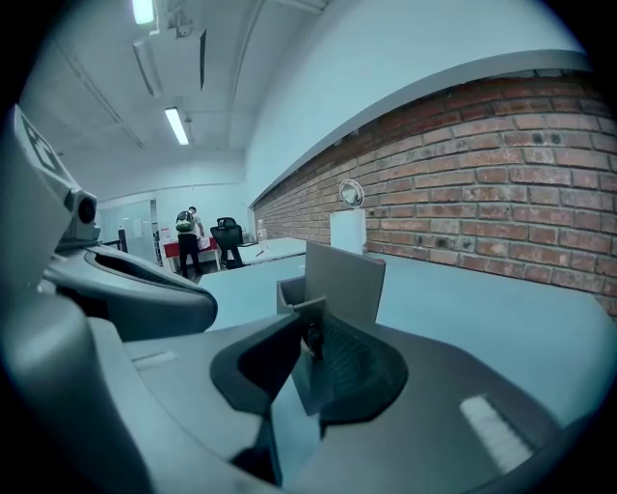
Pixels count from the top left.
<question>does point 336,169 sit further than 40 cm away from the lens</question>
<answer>yes</answer>
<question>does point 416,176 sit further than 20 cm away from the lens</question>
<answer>yes</answer>
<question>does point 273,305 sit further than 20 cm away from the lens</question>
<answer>yes</answer>
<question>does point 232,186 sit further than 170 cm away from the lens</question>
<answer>yes</answer>
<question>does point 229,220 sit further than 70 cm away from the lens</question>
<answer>yes</answer>
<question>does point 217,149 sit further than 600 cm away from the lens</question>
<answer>no</answer>
